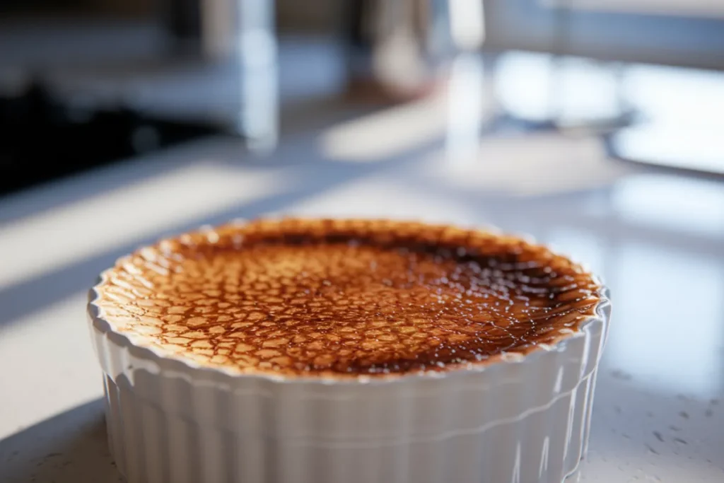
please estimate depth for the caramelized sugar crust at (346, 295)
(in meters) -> 0.274
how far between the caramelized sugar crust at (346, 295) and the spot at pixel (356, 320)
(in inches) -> 0.5
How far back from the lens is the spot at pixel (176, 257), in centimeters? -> 29.4
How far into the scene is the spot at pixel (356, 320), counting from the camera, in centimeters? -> 26.1
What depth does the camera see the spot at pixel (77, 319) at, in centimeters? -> 33.6
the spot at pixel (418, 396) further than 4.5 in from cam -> Yep.
